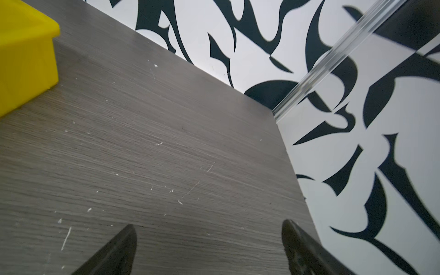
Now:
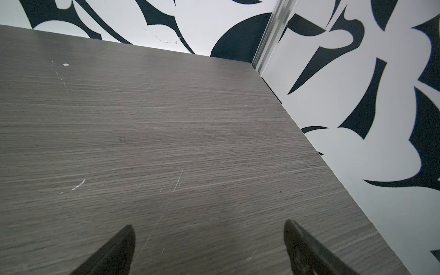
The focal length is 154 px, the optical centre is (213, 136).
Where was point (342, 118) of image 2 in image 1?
[326, 176]
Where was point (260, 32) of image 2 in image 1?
[285, 93]
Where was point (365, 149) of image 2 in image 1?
[335, 203]
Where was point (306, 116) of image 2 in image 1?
[303, 166]
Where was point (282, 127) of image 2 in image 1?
[282, 165]
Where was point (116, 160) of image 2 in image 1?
[179, 139]
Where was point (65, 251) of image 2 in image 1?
[151, 174]
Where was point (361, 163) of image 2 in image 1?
[331, 213]
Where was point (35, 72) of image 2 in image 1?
[138, 64]
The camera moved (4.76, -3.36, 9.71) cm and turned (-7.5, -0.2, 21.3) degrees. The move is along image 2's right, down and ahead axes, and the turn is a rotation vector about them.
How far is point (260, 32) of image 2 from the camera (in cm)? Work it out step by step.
In image 1: (285, 93)
Lens distortion: small, but non-square pixels can throw off triangulation
Depth ≈ 42.9 cm
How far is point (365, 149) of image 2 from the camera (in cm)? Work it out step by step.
In image 1: (335, 203)
Lens distortion: small
Without the rotation = (335, 203) rotated by (7.5, 0.2, -21.3) degrees = (344, 134)
Parallax in x = 344 − 365 = -21 px
Pixels from centre = 344 − 213 = 131 px
Depth = (focal length × move right − pixels from centre × move ahead) ÷ parallax = (154 × 4.76 − 131 × 9.71) ÷ (-21) = (733.04 − 1272.01) ÷ (-21) = -538.97 ÷ (-21) = 25.7 cm
